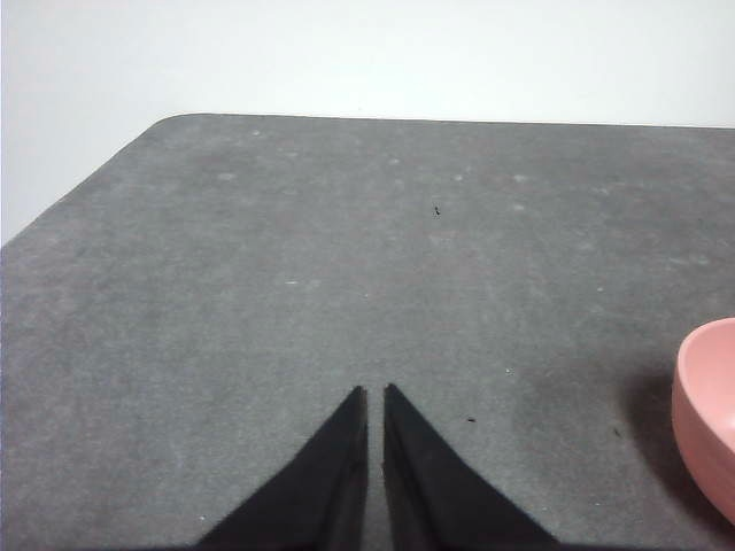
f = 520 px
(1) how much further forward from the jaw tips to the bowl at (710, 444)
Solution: 63 mm.
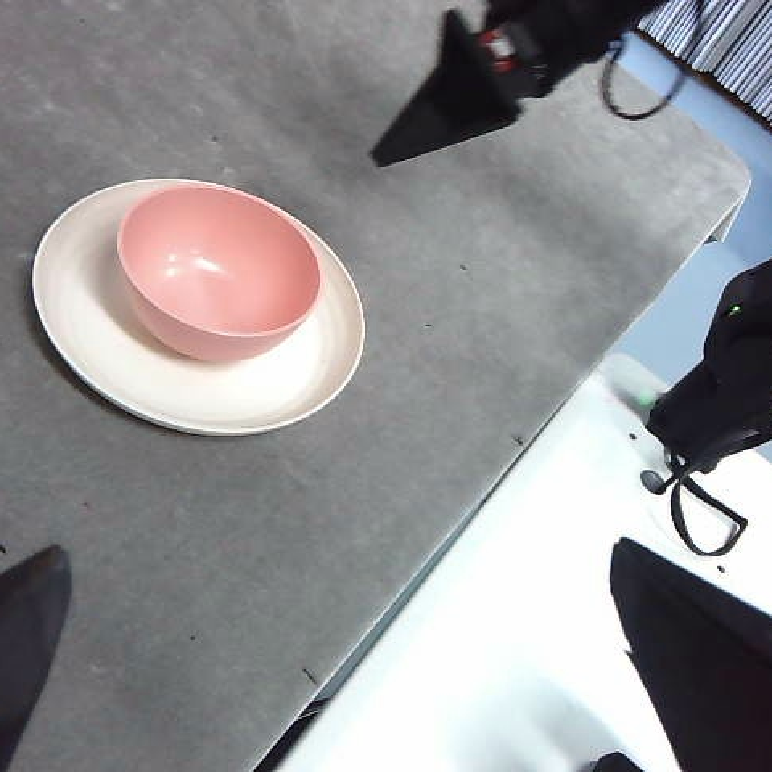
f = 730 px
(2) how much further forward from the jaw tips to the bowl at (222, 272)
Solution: 376 mm.
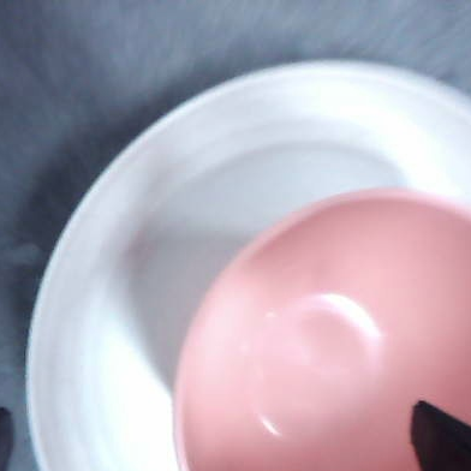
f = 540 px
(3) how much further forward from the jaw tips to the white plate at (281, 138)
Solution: 95 mm.
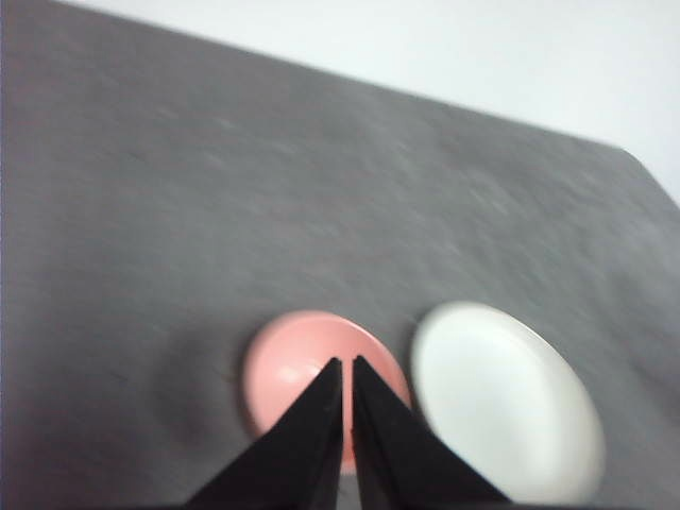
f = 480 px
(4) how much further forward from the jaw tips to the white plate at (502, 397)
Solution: 290 mm.
